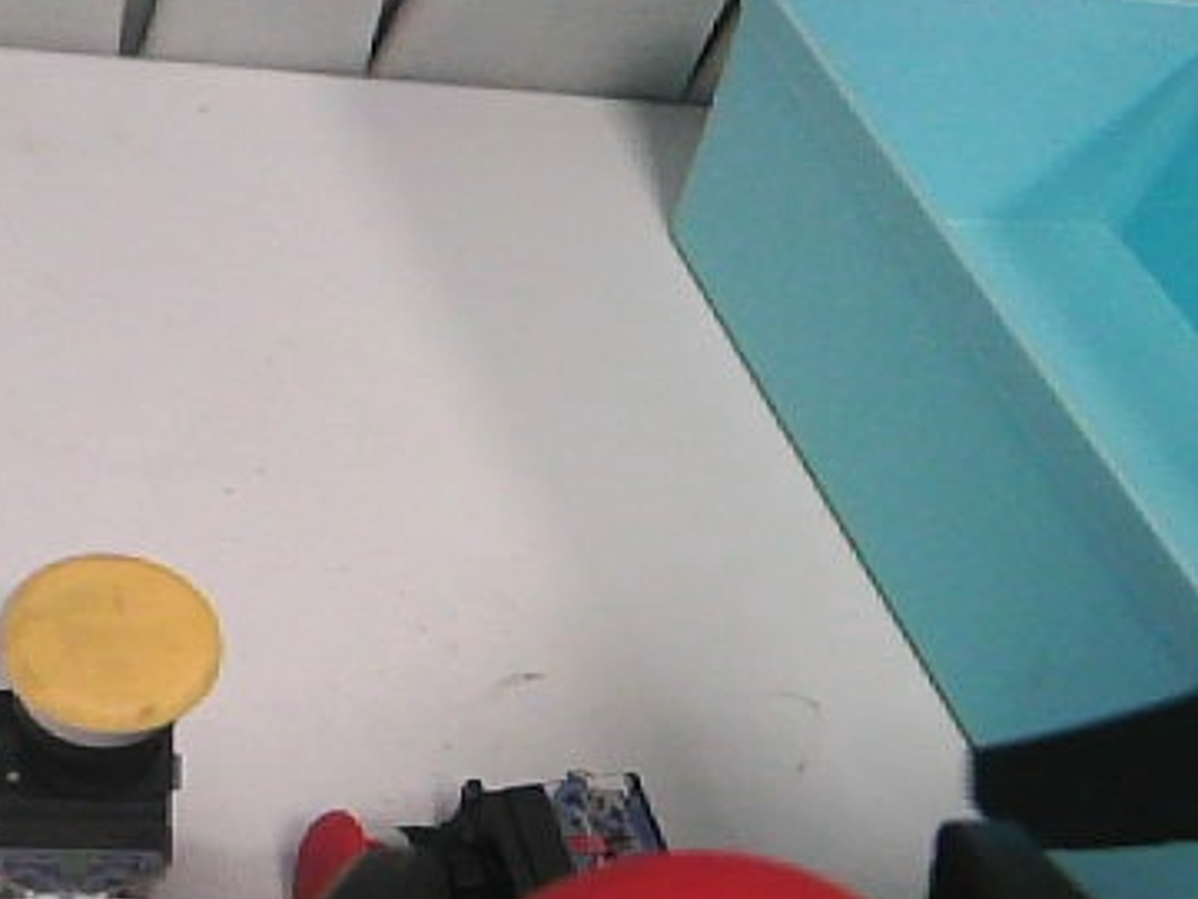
Tell me how wide the yellow button is. [inches] Answer in a sentence.
The physical width of the yellow button comes out to 1.4 in.
Does the white table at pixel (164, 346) or the blue box sit farther from the camera? Answer in a sentence.
Of the pair the white table and the blue box, the one farther out is the blue box.
How far from the camera would you say the yellow button is? [inches] Answer in a sentence.
From the viewpoint of this photo, the yellow button is 11.0 in away.
